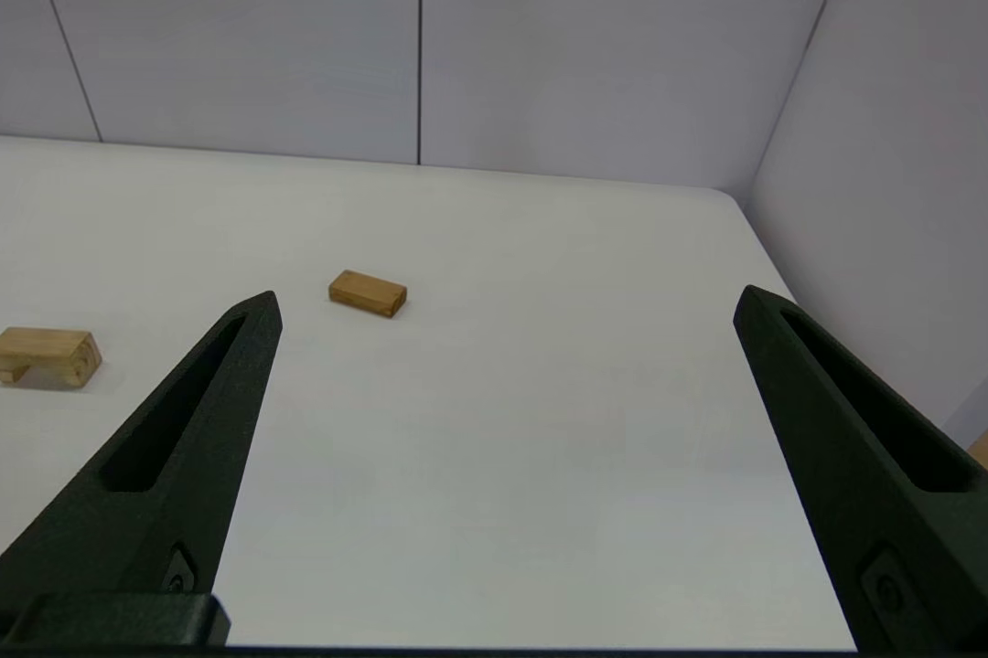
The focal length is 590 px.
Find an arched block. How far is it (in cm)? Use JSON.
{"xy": [43, 356], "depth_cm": 38.1}
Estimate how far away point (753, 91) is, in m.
0.602
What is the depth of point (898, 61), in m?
0.451
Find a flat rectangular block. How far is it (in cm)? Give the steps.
Location: (367, 292)
Edge pixels: (331, 282), (403, 304)
Apparent size = √((403 − 331)² + (304 − 282)²) = 75 px
True size ≈ 6.3 cm
Distance from the camera = focal length × true size ÷ apparent size = 590 × 6.3 ÷ 75 = 49.6 cm
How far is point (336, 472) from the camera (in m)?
0.356
